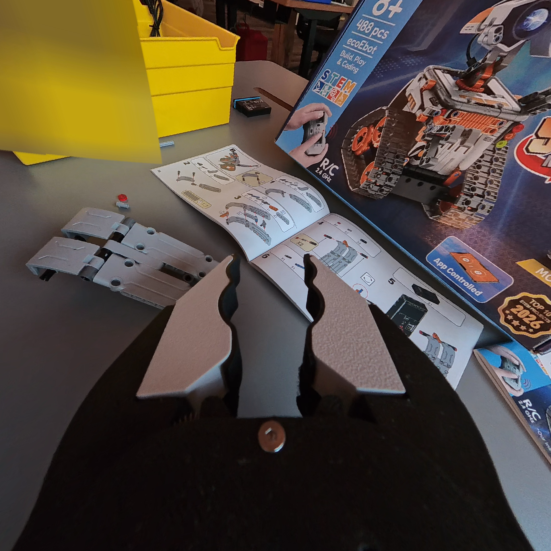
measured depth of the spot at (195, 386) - 64 mm
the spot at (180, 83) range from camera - 283 mm
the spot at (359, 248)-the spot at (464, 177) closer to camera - the spot at (464, 177)
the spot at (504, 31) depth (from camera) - 169 mm
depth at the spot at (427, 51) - 196 mm
